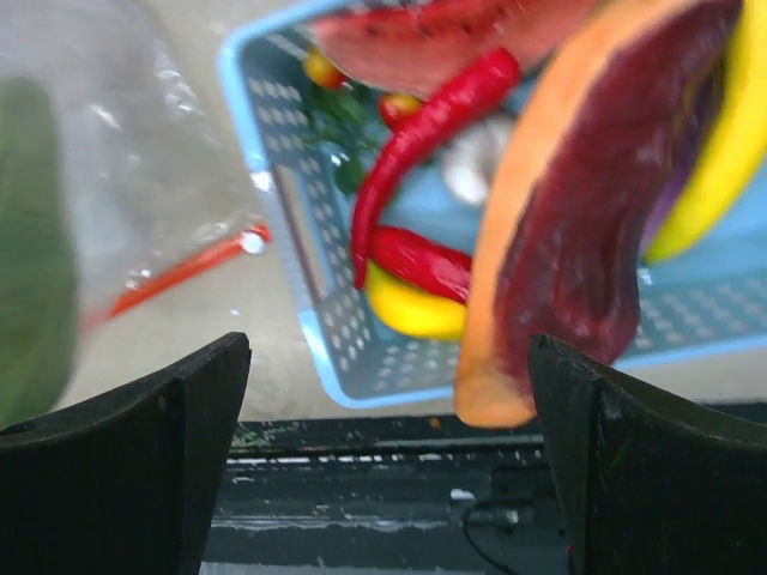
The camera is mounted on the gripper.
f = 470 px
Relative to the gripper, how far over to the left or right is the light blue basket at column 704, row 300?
Around 7.2 inches to the right.

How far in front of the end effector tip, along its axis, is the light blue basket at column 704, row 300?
About 3.3 inches, forward only.

